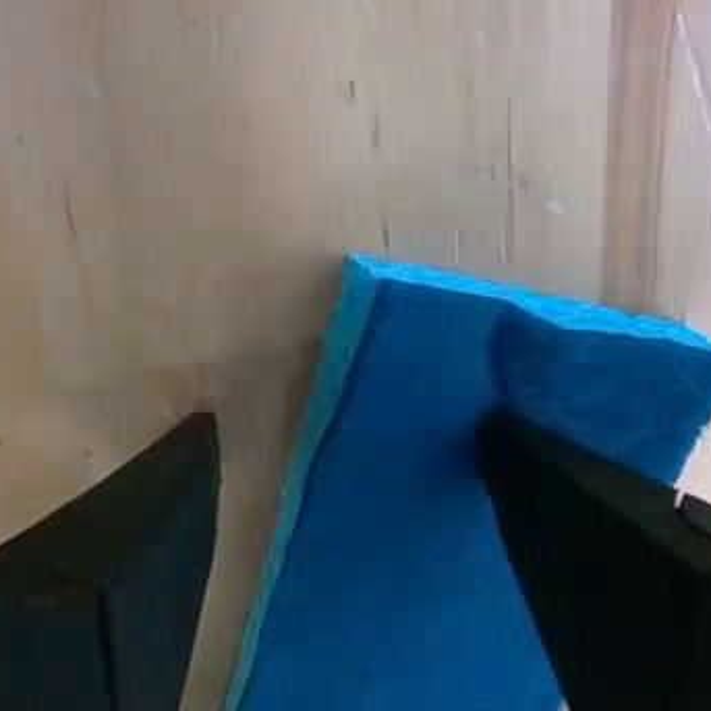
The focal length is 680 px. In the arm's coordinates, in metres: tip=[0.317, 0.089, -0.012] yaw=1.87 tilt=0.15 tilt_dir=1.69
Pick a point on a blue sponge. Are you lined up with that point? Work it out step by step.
Blue sponge: at (475, 506)
Going straight down, the gripper lands at: (369, 447)
Offset right in the picture ≈ 0.016 m
Offset up in the picture ≈ -0.008 m
Picture right, in the arm's axes = (cos(yaw), sin(yaw)) = (cos(1.87), sin(1.87)) = (-0.295, 0.956)
Picture up, in the arm's axes = (-sin(yaw), cos(yaw)) = (-0.956, -0.295)
Move = offset right × picture right + offset up × picture up = 0.016 × (-0.295, 0.956) + (-0.008) × (-0.956, -0.295) = (0.003, 0.018) m
Target = tip + move = (0.317, 0.089) + (0.003, 0.018) = (0.320, 0.107) m
Distance to move = √(0.003² + 0.018²) = 0.018 m
Lined up (within 0.02 m)? 0.018 < 0.02, so yes
